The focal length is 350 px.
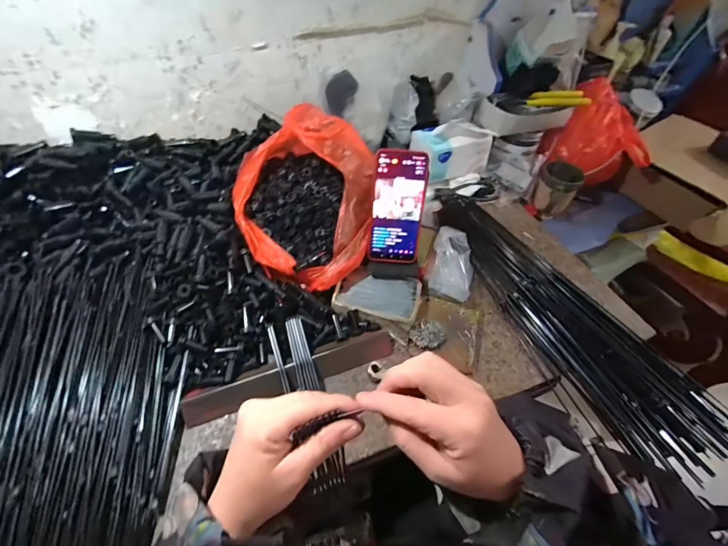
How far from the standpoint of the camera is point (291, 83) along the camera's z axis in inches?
27.90

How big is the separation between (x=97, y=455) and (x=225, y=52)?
657 millimetres

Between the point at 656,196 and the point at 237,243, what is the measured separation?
989 millimetres

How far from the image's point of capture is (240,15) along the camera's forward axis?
59.9 centimetres

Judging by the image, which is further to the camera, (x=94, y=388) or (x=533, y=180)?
(x=533, y=180)

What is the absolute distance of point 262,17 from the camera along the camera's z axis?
61.2 cm

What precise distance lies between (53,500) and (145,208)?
0.438m

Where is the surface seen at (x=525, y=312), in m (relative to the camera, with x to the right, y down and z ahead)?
(0.260, 0.065, 0.570)

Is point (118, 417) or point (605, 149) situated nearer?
point (118, 417)

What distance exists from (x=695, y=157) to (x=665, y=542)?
99.5 cm

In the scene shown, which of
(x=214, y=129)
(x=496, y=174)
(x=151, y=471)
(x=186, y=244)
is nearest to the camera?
(x=151, y=471)

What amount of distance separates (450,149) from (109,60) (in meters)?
0.619

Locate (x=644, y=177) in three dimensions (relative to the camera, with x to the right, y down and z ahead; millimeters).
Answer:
(673, -229, 866)

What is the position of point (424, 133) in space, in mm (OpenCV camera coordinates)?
(122, -283, 720)

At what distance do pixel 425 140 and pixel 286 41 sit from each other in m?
0.318

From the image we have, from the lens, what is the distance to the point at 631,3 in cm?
97.6

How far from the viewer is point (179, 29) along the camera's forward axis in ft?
1.903

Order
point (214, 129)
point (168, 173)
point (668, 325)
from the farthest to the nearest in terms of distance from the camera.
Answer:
point (668, 325), point (214, 129), point (168, 173)

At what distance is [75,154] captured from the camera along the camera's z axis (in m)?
0.578

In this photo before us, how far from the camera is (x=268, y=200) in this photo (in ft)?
1.799

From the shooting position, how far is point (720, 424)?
472mm

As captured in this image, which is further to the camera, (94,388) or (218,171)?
(218,171)

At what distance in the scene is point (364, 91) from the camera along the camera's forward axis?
0.684 meters
